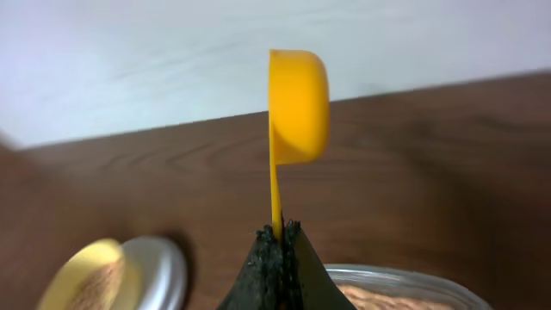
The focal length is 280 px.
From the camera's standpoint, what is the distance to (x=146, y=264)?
0.352 meters

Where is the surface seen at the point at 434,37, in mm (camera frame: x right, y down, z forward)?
(213, -153, 365)

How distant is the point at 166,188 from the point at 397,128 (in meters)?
0.392

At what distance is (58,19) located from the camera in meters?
0.452

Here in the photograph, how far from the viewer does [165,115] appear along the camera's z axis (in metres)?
0.590

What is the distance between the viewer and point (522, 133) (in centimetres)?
33.0

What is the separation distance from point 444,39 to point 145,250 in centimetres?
48.4

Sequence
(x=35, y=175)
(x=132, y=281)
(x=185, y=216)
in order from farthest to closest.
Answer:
1. (x=35, y=175)
2. (x=185, y=216)
3. (x=132, y=281)

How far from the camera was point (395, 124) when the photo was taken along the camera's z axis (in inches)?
15.84

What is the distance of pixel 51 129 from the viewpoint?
2.415 ft

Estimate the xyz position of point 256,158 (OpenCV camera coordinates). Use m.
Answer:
(-0.026, 0.007, 0.457)

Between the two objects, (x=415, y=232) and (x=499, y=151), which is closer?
(x=415, y=232)

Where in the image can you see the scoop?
(296, 108)

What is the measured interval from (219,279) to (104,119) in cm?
50.0

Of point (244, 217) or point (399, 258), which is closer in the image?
point (399, 258)

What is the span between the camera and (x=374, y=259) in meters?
0.300

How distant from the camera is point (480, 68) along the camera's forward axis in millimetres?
387

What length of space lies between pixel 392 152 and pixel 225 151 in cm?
27.3
